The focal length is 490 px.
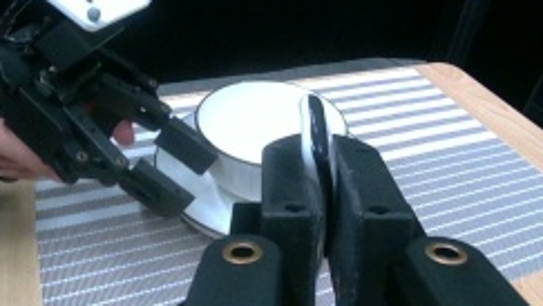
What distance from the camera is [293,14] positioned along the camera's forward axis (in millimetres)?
1466

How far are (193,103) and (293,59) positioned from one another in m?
1.104

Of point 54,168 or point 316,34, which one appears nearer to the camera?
point 54,168

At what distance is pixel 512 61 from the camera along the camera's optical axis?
4.621 ft

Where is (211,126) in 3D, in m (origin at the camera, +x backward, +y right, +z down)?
(-0.382, -0.047, -0.021)

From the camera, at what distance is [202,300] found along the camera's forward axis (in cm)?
6.0

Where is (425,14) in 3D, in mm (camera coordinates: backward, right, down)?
(-1617, 512, -460)

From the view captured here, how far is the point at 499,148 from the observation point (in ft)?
1.646

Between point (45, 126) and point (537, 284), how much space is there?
355 millimetres

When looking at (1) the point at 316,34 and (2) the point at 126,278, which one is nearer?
(2) the point at 126,278

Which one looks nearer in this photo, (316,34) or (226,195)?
(226,195)

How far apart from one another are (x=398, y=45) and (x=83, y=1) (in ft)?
5.128

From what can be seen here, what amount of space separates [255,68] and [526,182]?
1.161 m

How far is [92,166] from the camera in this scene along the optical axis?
264 millimetres

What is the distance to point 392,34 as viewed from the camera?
1.635 m

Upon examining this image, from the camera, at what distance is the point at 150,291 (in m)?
0.324

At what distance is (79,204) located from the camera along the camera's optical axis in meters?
0.380
